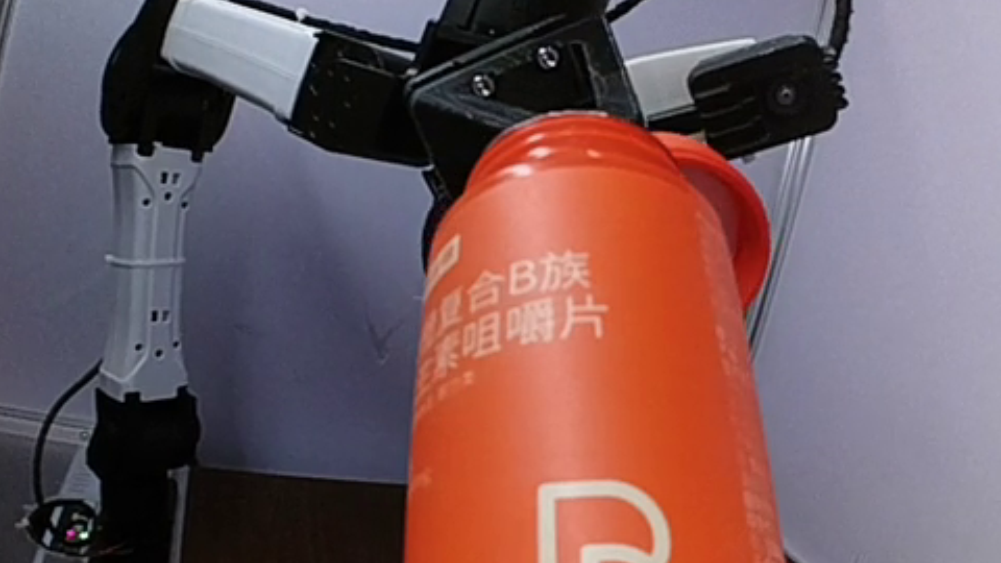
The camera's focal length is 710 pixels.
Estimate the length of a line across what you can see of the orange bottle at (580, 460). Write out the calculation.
True size ~ 4.7 cm
Endpoints: (411, 460), (766, 460)
Size in pixels = 766 - 411 = 355 px
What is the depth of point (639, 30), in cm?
83.9
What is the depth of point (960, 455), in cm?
70.3
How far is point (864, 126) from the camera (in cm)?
90.7
